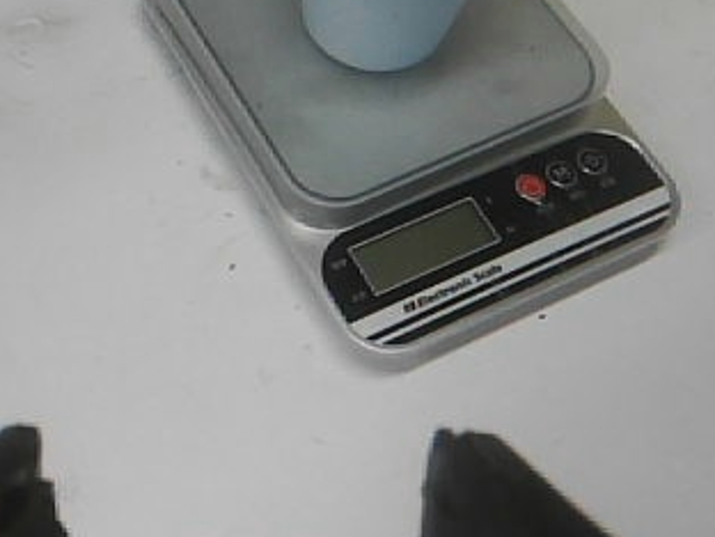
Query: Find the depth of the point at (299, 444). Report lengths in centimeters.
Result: about 38.9 cm
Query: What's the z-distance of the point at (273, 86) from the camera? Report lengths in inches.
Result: about 16.3 in
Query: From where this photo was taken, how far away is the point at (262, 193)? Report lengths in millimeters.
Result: about 413 mm
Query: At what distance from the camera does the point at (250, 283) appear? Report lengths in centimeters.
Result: about 41.6 cm
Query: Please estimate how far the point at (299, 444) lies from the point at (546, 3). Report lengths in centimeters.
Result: about 20.3 cm
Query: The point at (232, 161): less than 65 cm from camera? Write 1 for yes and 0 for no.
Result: 1
